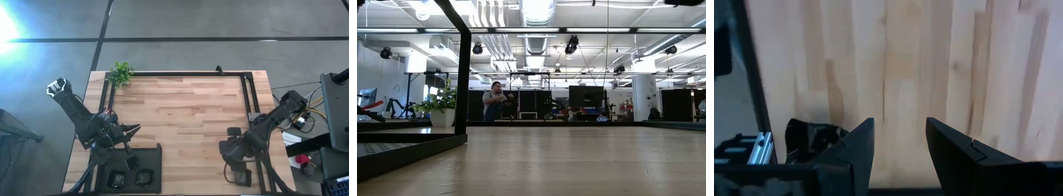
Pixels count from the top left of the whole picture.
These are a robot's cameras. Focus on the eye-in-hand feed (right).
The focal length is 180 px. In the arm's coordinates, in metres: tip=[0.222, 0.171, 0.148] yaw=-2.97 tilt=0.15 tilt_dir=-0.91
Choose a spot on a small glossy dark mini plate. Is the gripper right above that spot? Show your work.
Small glossy dark mini plate: at (812, 138)
Going straight down, the gripper lands at: (901, 85)
Error right in the picture ≈ -0.130 m
Error up in the picture ≈ -0.078 m
Picture right, in the arm's axes = (cos(yaw), sin(yaw)) = (cos(-2.97), sin(-2.97)) = (-0.985, -0.171)
Picture up, in the arm's axes = (-sin(yaw), cos(yaw)) = (0.171, -0.985)
Move = error right × picture right + error up × picture up = -0.130 × (-0.985, -0.171) + (-0.078) × (0.171, -0.985) = (0.115, 0.099) m
Goal = tip + move = (0.222, 0.171) + (0.115, 0.099) = (0.337, 0.270) m
Length of the move = √(0.115² + 0.099²) = 0.152 m
Lined up (within 0.02 m)? 0.152 ≥ 0.02, so no
